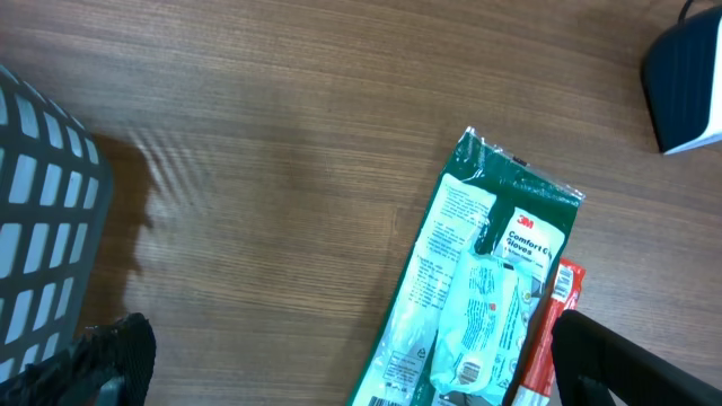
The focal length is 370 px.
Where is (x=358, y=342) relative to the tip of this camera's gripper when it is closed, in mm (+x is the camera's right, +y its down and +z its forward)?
(-2, 84, 217)

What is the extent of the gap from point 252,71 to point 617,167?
36.3 centimetres

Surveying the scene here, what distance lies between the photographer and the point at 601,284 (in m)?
0.351

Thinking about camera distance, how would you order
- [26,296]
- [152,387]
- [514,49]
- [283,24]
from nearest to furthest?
1. [26,296]
2. [152,387]
3. [283,24]
4. [514,49]

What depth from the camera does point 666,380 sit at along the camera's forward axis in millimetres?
62

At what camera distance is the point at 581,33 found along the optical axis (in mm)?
371

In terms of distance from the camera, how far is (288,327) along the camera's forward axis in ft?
0.999

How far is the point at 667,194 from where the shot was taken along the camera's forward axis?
370 mm

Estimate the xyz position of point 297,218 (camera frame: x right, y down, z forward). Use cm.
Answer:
(-5.5, 1.2, 31.3)

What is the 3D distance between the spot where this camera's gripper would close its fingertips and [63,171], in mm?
213

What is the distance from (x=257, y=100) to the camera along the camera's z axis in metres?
0.316

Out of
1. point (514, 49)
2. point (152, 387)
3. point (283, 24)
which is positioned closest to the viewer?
point (152, 387)

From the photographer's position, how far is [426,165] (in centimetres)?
33.4

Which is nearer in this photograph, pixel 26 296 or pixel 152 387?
pixel 26 296

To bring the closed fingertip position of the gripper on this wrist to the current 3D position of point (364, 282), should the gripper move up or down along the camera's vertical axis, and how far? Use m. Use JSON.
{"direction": "down", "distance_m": 0.034}

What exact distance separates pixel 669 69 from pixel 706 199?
145 mm

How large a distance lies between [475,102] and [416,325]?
21.1cm

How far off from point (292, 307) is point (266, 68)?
207 millimetres

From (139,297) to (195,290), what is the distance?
0.043m

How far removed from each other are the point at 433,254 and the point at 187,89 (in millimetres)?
250

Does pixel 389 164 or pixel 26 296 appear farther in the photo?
pixel 389 164

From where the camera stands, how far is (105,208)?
286mm

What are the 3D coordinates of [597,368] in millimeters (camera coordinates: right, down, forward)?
(48, 33, 74)

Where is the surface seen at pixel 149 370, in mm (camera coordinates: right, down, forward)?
(-52, 41, 89)

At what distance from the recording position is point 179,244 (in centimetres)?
29.7

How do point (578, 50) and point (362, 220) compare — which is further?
point (578, 50)

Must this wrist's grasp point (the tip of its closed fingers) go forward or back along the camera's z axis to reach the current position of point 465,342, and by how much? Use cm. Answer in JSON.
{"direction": "forward", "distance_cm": 18.8}
